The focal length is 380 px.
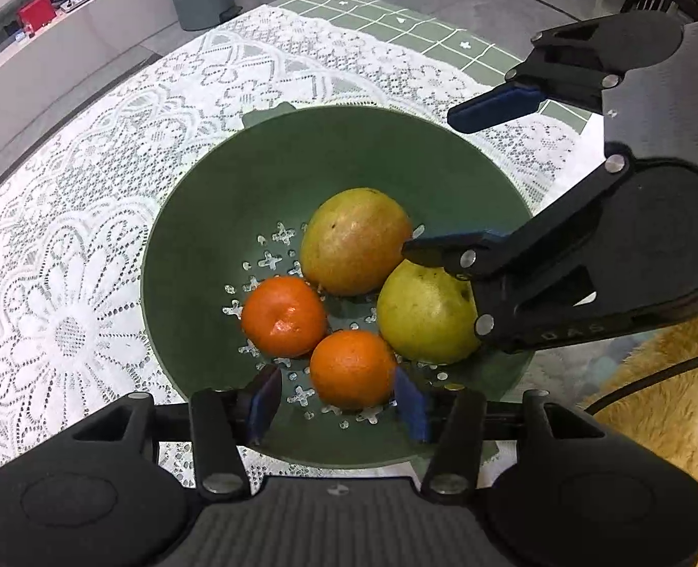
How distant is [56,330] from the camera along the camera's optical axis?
0.236m

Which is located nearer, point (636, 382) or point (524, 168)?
point (636, 382)

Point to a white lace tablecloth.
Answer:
(52, 266)

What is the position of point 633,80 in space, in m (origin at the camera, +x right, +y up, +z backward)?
(0.100, 0.070, -0.092)

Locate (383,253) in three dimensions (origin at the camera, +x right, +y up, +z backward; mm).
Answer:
(19, 16, -207)

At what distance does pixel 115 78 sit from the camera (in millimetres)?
1096

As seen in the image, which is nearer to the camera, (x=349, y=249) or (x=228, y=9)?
(x=349, y=249)

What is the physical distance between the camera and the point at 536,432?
74 mm

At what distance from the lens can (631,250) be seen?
82mm

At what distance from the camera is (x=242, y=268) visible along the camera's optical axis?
0.251 metres

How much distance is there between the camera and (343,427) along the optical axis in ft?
0.653

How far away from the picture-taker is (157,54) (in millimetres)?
1146

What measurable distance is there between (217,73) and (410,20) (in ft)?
0.868

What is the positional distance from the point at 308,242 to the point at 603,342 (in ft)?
0.710

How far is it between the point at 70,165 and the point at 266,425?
383 millimetres

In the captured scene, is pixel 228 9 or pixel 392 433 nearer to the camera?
pixel 392 433

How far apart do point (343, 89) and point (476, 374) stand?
0.297 meters

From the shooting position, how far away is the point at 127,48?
1175 millimetres
